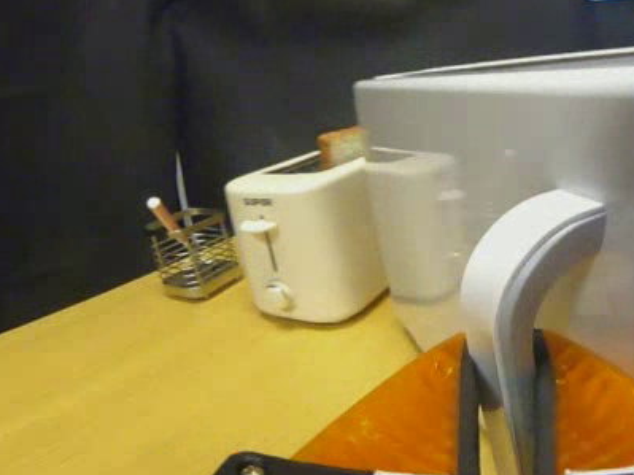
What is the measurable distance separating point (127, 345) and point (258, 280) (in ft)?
0.57

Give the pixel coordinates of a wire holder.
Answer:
(194, 250)

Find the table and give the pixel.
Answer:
(113, 413)

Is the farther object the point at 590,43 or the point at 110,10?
the point at 110,10

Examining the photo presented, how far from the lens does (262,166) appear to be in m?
1.05

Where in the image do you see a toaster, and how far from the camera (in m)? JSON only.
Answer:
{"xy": [305, 239], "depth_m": 0.478}

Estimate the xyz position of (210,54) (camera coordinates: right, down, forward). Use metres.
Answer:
(-0.247, -0.415, 1.029)

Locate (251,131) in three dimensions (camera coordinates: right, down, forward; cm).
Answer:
(-13.8, -23.5, 103.6)

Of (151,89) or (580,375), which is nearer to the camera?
(580,375)

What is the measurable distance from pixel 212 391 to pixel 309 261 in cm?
16.5

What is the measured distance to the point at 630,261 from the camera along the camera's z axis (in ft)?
0.36

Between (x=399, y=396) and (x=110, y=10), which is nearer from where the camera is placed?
(x=399, y=396)

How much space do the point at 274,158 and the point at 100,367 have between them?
654 millimetres

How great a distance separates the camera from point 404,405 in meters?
0.11

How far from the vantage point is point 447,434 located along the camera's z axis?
0.316 feet

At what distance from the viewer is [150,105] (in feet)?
3.42

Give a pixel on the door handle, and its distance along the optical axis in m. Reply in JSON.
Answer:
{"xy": [517, 286], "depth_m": 0.109}

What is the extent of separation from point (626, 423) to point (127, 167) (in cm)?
107.2

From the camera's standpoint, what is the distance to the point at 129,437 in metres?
0.36

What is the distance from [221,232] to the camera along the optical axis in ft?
2.23

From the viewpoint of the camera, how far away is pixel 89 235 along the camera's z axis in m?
0.99
